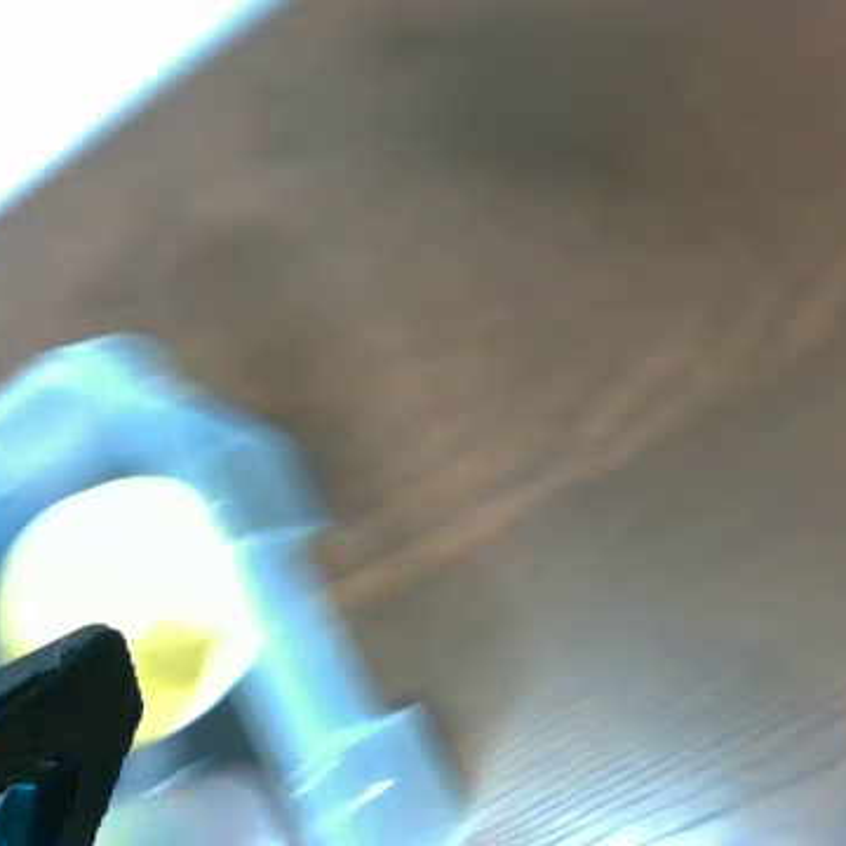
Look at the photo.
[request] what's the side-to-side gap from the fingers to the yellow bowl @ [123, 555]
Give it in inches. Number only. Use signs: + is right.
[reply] -6.8
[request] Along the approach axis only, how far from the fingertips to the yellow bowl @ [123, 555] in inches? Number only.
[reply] 8.9
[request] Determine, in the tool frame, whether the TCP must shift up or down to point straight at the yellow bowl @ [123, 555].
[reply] down
